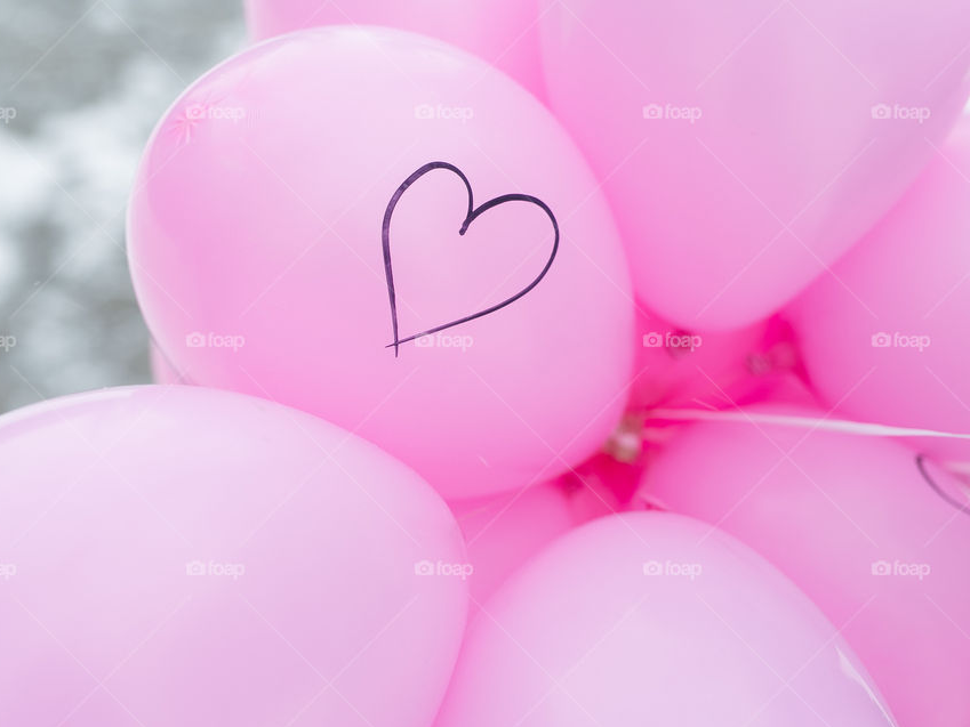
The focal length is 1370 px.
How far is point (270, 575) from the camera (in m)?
0.61
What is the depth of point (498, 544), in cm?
78.3
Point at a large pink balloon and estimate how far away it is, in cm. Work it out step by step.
Location: (386, 253)
Edge pixels: (163, 120), (623, 401)
Apparent size = sqrt((623 - 163)^2 + (401 - 120)^2) = 539 px
Actual size: about 27.0 cm
Distance = focal length * actual size / apparent size = 1370 * 27.0 / 539 = 68.6 cm
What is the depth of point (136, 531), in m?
0.60
